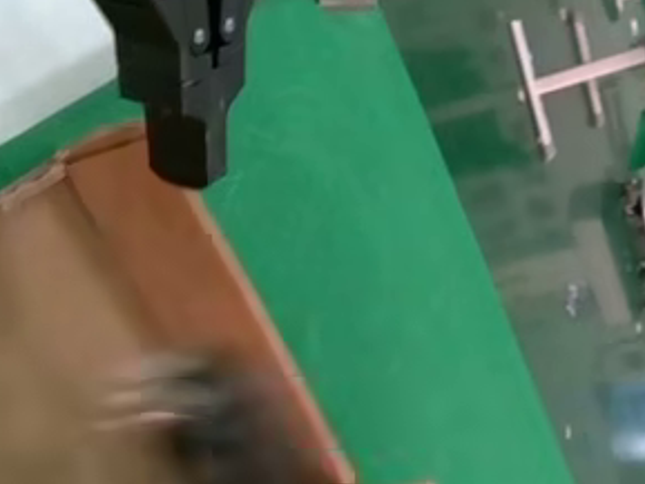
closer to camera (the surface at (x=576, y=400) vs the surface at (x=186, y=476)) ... the surface at (x=186, y=476)
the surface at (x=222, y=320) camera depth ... 368 millimetres
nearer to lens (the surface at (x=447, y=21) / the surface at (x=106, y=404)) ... the surface at (x=106, y=404)
